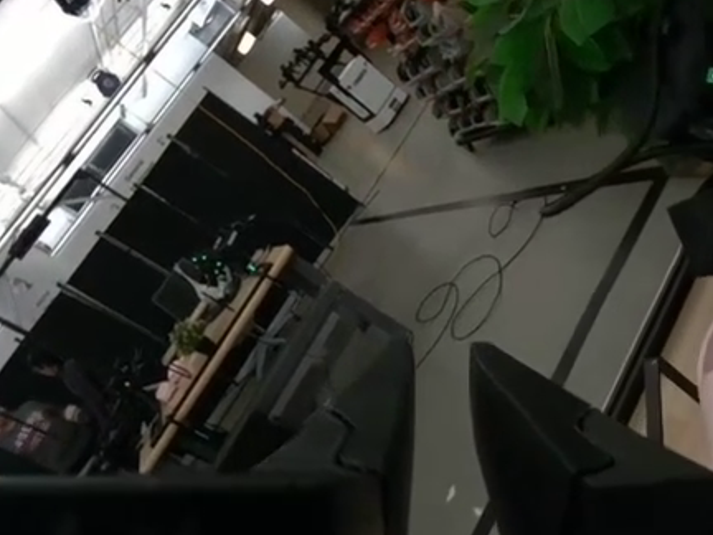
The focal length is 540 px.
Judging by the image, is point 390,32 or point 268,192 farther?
point 268,192

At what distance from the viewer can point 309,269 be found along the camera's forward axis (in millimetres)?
2868

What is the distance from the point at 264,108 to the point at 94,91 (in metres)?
1.373

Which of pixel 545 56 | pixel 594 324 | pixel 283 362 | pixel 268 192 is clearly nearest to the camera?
pixel 545 56

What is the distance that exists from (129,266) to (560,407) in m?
4.327

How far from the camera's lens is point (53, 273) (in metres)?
3.999

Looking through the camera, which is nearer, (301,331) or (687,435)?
(687,435)

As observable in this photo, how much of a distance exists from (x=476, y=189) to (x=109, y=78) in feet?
10.483

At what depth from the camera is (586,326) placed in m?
2.061

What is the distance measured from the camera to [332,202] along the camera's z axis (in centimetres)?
474.9

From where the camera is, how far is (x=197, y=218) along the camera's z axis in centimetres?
433.1

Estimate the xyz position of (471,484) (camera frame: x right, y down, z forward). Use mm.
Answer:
(427, 805, 1937)

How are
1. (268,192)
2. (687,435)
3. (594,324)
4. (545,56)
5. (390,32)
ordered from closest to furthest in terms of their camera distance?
(545,56) < (687,435) < (594,324) < (390,32) < (268,192)

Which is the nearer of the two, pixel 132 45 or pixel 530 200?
pixel 530 200

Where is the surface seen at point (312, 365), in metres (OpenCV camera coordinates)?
(-0.245, 0.565, 3.091)

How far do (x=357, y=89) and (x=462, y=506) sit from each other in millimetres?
3781

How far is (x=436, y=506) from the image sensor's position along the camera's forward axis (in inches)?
79.28

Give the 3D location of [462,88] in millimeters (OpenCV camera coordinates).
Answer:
(716, -1195, 3544)

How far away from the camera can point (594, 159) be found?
8.966ft

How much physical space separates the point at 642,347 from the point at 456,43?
3146 millimetres

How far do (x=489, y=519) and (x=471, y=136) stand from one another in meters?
2.769

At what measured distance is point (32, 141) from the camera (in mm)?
4480

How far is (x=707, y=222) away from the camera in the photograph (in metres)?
0.308
